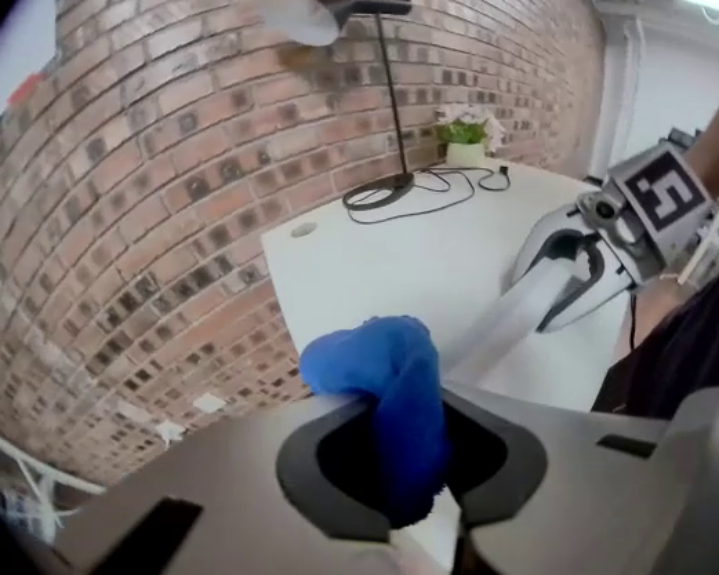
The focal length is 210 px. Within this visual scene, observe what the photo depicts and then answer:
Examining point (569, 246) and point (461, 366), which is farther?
point (569, 246)

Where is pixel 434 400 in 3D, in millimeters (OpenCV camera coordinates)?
(30, 49, 79)

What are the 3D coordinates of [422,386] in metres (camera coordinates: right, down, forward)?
(0.026, 0.044, 0.083)

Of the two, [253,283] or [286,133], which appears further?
[253,283]

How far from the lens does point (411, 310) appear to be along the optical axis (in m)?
0.220

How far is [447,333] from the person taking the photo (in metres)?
0.188

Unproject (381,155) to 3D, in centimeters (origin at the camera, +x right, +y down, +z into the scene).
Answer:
(4.8, -36.1, 50.2)

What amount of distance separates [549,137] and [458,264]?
151.7 cm

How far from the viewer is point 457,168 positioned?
1.717 feet

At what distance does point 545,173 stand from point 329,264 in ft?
2.235

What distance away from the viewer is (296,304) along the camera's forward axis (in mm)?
277

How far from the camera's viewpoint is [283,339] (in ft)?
2.229

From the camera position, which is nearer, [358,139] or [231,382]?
[358,139]

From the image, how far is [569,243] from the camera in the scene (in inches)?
5.40

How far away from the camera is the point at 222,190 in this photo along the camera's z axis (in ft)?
1.289

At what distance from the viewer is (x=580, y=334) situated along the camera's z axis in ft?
0.430

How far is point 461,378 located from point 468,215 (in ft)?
1.045

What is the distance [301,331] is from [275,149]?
39.6 centimetres

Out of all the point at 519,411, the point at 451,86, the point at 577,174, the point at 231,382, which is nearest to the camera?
the point at 519,411

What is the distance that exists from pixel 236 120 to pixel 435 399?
0.534 m

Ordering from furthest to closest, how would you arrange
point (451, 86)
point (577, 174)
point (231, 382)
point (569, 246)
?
point (577, 174) > point (231, 382) > point (451, 86) > point (569, 246)

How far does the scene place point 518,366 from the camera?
14.1 cm

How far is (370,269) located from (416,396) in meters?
0.220
